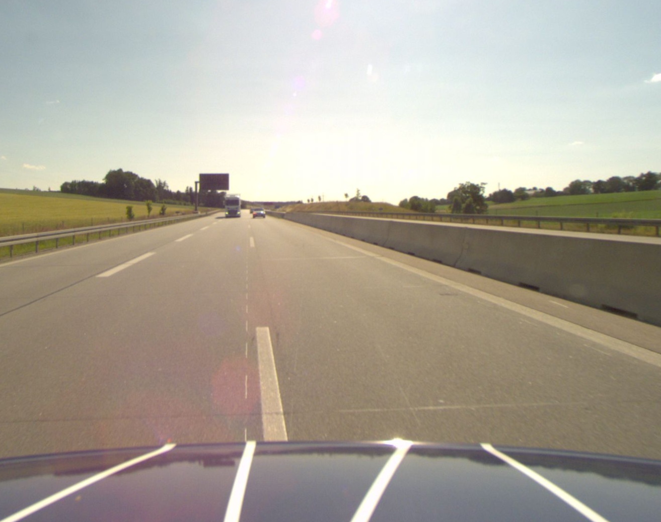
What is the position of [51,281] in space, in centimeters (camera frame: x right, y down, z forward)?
(-671, 55, 1009)

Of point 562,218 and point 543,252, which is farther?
point 562,218

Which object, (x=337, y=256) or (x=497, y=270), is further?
(x=337, y=256)

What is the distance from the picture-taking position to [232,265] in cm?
1303

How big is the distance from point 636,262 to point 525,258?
2.45 metres

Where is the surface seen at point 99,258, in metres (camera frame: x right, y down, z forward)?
(-8.12, -0.04, 14.96)

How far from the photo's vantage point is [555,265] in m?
8.67

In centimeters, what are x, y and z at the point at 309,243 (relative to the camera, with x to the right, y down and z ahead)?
(-106, -79, 1995)

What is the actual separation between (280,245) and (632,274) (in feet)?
44.5

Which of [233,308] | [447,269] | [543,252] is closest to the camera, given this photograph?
[233,308]

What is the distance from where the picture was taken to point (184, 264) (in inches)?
524

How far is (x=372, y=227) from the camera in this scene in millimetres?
20094

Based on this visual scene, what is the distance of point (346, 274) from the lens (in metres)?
11.1

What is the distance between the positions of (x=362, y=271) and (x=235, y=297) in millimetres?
4040

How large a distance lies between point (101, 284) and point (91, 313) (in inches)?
120

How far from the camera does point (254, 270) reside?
11.8 meters

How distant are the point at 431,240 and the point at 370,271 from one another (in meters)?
3.11

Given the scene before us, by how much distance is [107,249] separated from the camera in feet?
60.4

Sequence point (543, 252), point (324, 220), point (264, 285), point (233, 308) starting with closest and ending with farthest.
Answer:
1. point (233, 308)
2. point (543, 252)
3. point (264, 285)
4. point (324, 220)

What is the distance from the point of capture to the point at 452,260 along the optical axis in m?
12.3

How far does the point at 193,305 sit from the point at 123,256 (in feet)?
31.1

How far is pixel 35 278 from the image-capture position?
1064 cm

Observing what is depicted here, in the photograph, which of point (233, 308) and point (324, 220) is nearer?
point (233, 308)
